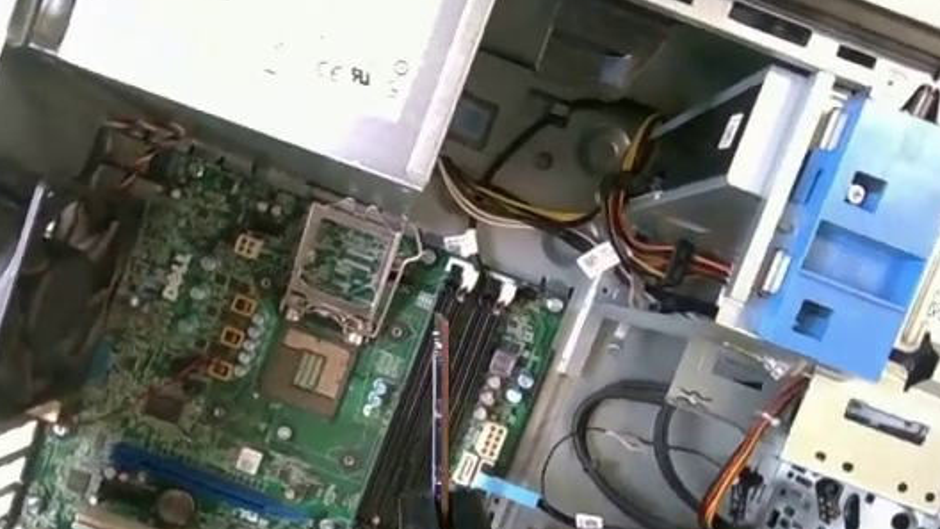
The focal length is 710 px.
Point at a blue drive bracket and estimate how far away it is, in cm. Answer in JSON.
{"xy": [851, 246], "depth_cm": 22.6}
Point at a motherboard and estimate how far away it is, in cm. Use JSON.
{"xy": [255, 394], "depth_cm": 38.1}
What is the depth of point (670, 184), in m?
0.29
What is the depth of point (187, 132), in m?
0.33
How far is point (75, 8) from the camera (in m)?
0.23
